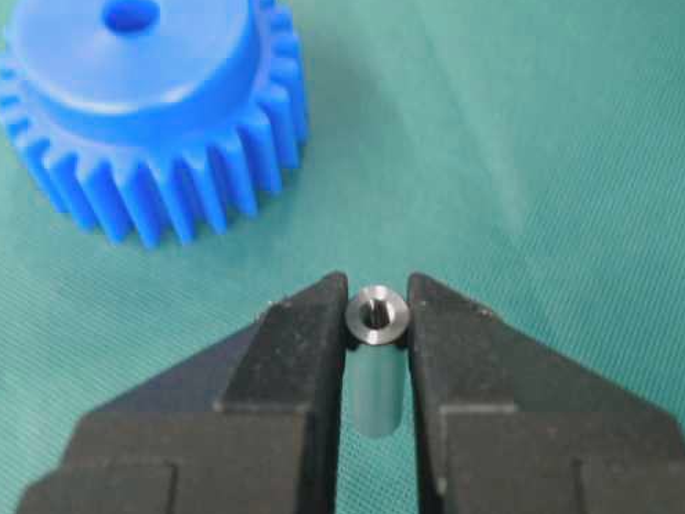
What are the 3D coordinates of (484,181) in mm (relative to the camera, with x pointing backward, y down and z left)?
(-245, -21, -39)

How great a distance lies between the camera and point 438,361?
11.0 centimetres

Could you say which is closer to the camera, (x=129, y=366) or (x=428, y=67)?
(x=129, y=366)

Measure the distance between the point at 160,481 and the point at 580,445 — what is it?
0.127ft

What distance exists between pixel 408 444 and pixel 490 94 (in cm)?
10.8

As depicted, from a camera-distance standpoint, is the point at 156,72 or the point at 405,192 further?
the point at 405,192

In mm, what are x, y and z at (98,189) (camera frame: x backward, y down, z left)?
(-221, -16, 59)

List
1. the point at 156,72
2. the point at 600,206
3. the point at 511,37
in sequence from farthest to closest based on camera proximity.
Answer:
the point at 511,37 > the point at 600,206 > the point at 156,72

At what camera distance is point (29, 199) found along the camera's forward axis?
250 mm

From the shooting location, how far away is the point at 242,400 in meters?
0.094

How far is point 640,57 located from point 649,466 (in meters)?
0.210

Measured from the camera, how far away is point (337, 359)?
0.450 ft

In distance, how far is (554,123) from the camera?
25.4 cm

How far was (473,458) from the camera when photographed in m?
0.087

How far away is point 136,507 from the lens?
0.257ft

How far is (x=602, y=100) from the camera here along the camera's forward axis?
25.7 cm

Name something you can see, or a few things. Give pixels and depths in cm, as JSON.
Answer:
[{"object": "shaft", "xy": [377, 315], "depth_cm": 14.8}]

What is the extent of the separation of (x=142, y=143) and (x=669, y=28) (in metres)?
0.162
